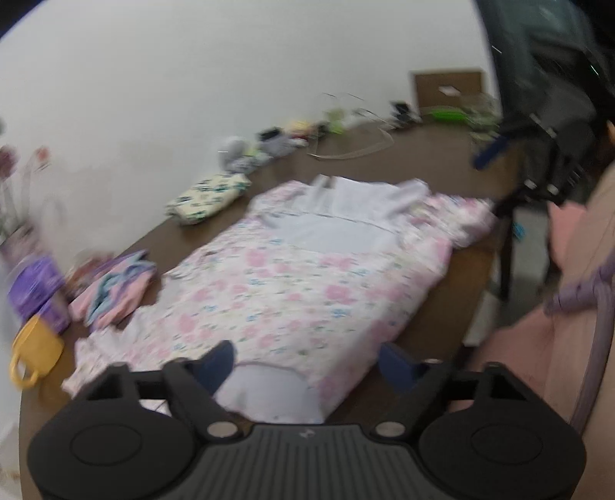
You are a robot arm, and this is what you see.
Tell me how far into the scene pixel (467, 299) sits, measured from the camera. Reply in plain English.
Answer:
In this image, the depth of pixel (467, 299) is roughly 22.3 centimeters.
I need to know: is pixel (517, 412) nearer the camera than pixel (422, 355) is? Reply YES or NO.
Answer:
YES
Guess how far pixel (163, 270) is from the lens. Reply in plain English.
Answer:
In this image, the depth of pixel (163, 270) is roughly 45.8 centimeters.
